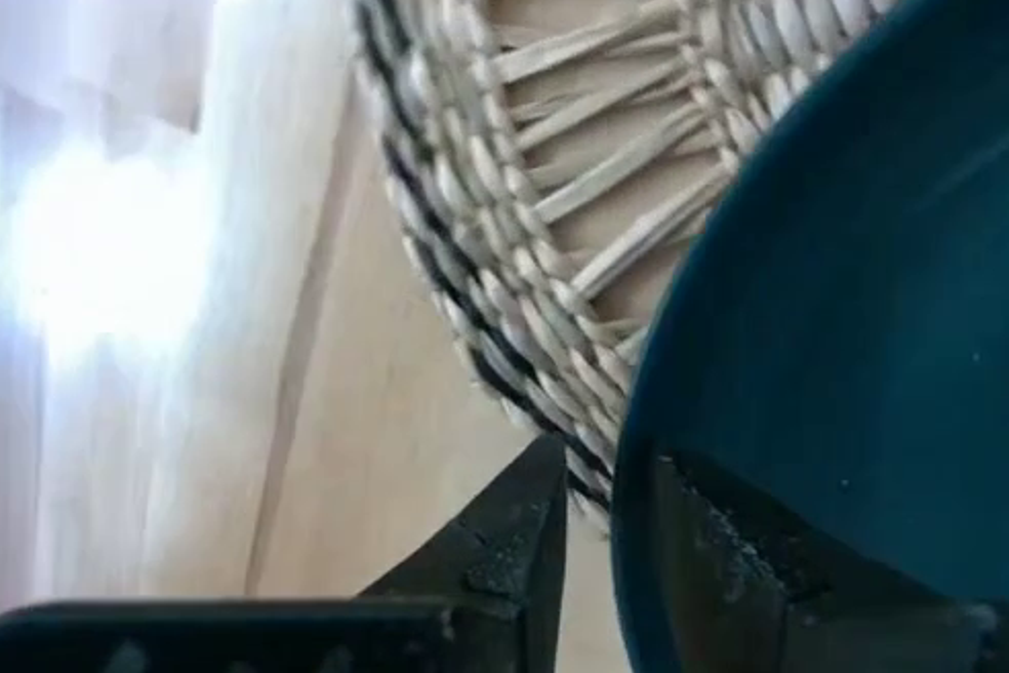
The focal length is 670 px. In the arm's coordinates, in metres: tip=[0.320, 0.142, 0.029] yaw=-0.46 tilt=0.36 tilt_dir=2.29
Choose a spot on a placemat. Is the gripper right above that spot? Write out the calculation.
Placemat: at (542, 198)
Spot straight below the gripper: (647, 406)
Error right in the picture ≈ -0.022 m
Error up in the picture ≈ 0.043 m
Picture right, in the arm's axes = (cos(yaw), sin(yaw)) = (cos(-0.46), sin(-0.46)) = (0.896, -0.444)
Picture up, in the arm's axes = (-sin(yaw), cos(yaw)) = (0.444, 0.896)
Move = error right · picture right + error up · picture up = -0.022 · (0.896, -0.444) + 0.043 · (0.444, 0.896) = (-0.001, 0.048) m
Goal = tip + move = (0.320, 0.142) + (-0.001, 0.048) = (0.319, 0.190) m
Length of the move = √((-0.001)² + 0.048²) = 0.048 m
Lined up (within 0.02 m)? 0.048 ≥ 0.02, so no
